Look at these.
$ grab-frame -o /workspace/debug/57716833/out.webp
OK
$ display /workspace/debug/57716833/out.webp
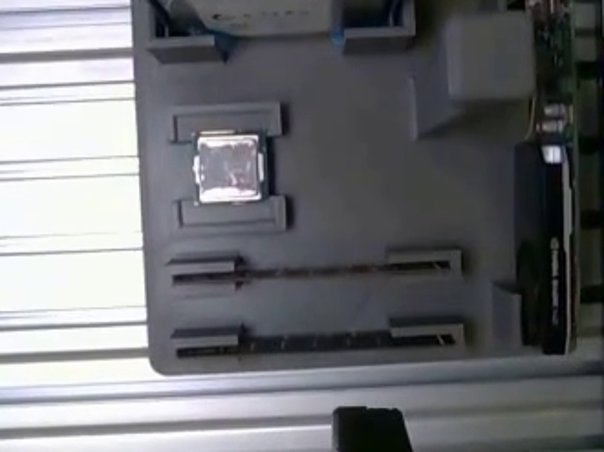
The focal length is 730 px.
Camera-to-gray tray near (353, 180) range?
37.0 centimetres

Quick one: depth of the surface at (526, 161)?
32.1 centimetres

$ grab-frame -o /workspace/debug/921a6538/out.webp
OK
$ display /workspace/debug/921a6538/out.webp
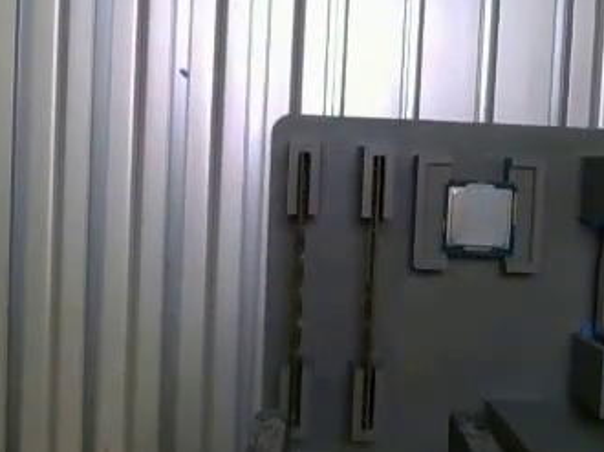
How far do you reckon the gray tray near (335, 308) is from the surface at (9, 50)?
21.1 centimetres

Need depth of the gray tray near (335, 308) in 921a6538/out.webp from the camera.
37.2 centimetres

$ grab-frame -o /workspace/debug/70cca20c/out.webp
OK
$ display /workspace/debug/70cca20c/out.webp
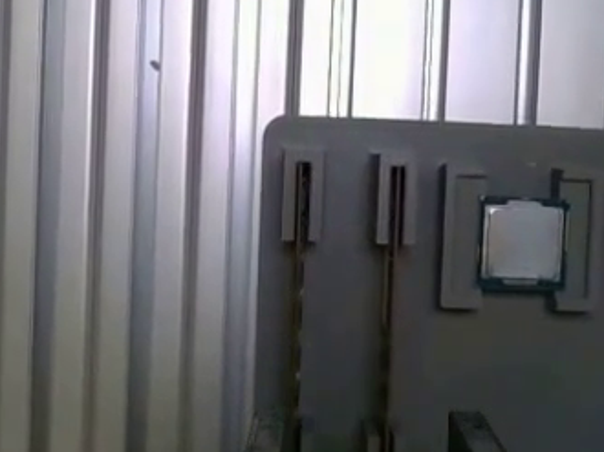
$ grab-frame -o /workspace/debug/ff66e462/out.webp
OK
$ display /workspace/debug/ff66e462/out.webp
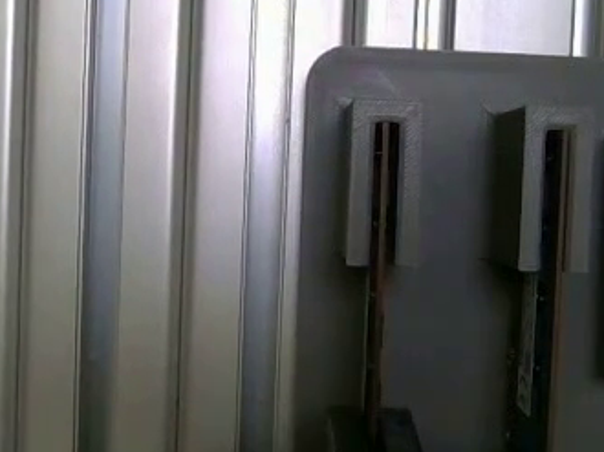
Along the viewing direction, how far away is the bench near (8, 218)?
17.6 centimetres

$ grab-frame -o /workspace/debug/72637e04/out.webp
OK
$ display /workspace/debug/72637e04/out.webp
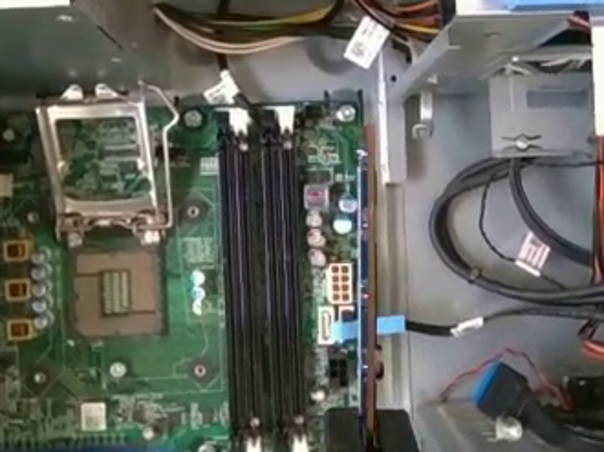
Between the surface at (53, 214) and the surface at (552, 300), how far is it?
23.4 centimetres

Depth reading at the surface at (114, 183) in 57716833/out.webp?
37.9 centimetres

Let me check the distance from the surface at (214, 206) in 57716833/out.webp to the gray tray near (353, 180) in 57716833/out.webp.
7.2 centimetres

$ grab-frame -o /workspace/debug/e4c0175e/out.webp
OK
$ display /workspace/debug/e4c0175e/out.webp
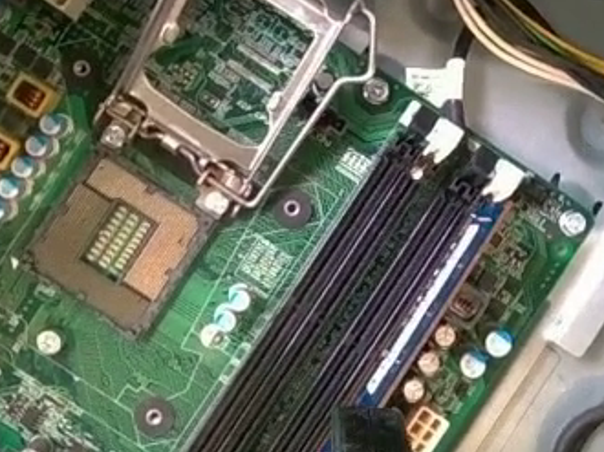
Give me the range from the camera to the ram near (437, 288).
19.2 centimetres

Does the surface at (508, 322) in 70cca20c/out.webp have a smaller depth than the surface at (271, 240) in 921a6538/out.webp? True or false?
True

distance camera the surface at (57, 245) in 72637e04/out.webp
33.9 centimetres

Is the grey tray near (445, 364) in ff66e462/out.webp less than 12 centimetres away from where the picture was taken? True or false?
False

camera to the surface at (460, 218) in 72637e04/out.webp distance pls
35.8 centimetres

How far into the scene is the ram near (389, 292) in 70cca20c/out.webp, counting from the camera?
29.4 centimetres

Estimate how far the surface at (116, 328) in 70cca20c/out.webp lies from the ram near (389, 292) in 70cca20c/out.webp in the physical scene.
11.4 centimetres

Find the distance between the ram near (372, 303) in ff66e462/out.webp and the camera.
16.5 centimetres

